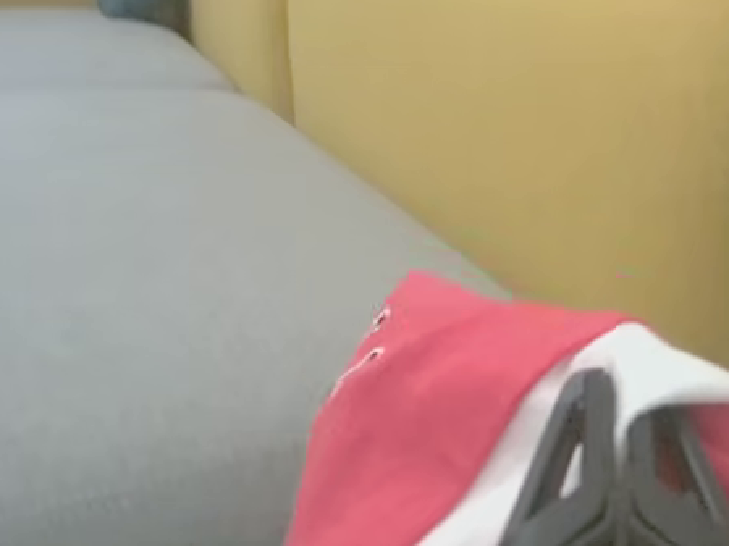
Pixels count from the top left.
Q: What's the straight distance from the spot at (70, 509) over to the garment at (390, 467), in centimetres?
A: roughly 40.3 centimetres
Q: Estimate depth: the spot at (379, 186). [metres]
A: 1.116 metres from the camera.
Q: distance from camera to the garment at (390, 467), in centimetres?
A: 12.3 centimetres from the camera.
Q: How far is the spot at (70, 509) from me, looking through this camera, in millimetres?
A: 481 millimetres.
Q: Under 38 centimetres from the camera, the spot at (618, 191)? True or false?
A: false
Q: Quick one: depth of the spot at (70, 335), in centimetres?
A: The depth is 59.6 centimetres.
